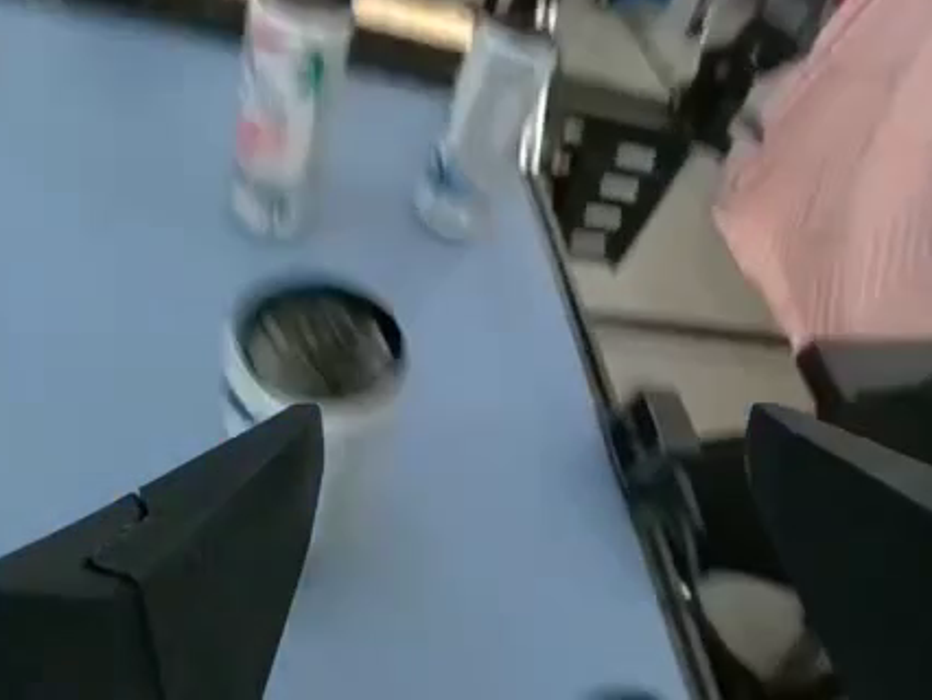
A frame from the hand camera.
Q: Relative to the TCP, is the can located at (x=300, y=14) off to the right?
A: no
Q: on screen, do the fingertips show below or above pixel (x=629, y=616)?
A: above
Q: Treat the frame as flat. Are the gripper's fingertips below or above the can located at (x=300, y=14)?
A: below
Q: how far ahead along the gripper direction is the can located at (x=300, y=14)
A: 32.0 centimetres
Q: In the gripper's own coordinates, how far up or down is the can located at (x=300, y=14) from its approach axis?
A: 7.7 centimetres up
